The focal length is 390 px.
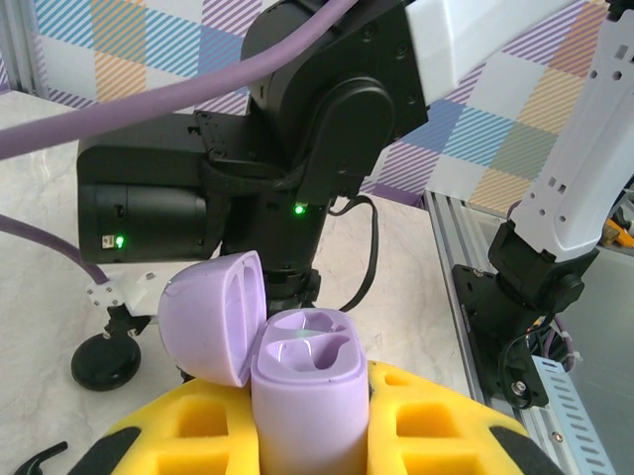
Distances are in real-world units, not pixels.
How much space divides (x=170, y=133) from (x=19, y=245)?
32.0cm

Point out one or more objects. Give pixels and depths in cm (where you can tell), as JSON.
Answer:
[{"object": "purple cable", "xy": [149, 99]}, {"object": "domed lid", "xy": [210, 317], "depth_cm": 6.4}]

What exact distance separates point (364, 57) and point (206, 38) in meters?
0.563

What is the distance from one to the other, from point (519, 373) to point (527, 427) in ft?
0.183

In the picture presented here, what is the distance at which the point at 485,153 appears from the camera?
673 millimetres

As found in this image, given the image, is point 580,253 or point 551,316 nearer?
point 580,253

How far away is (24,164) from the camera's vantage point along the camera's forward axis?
0.485m

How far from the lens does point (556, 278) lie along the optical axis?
36.7 cm

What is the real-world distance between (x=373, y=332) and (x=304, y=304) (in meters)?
0.195

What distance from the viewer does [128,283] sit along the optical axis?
0.812 ft

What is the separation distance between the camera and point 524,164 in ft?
2.219

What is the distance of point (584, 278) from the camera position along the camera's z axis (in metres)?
0.619

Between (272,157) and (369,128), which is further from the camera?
(272,157)

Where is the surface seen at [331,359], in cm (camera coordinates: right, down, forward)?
(0.4, 2.3, 7.3)

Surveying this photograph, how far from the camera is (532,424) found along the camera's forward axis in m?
0.377

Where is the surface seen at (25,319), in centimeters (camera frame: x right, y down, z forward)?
(-24.4, 6.9, 32.8)

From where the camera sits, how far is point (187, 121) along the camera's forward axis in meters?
0.183

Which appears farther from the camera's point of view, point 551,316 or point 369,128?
point 551,316
